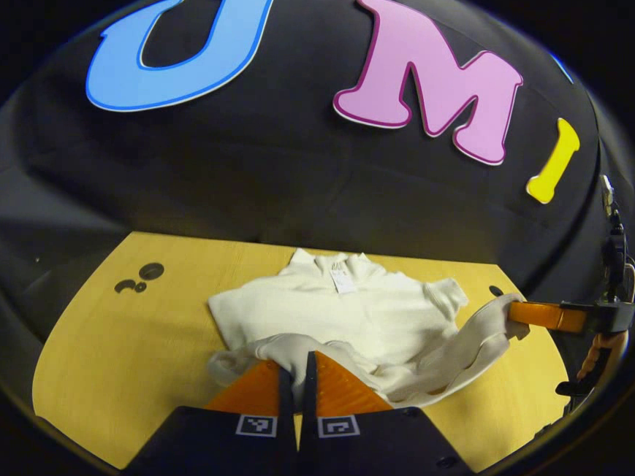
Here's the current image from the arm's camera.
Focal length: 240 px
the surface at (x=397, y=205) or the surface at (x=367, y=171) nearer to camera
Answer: the surface at (x=367, y=171)
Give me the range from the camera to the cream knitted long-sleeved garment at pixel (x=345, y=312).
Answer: 36.8 cm
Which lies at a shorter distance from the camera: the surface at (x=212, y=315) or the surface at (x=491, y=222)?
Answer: the surface at (x=212, y=315)
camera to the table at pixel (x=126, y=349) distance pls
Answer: 21.9 cm
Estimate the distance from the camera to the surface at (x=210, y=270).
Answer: 41.3 cm
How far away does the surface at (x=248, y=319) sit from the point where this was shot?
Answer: 31.0 cm
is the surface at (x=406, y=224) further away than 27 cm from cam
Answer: yes
